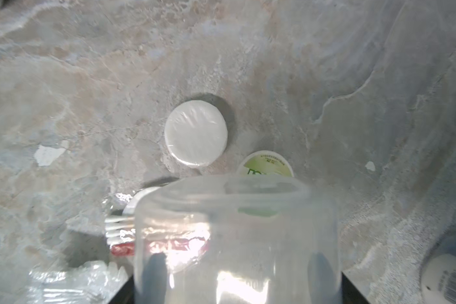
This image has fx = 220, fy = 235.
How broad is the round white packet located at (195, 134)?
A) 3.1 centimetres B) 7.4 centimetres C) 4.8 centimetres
C) 4.8 centimetres
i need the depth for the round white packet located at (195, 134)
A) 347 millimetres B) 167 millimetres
B) 167 millimetres
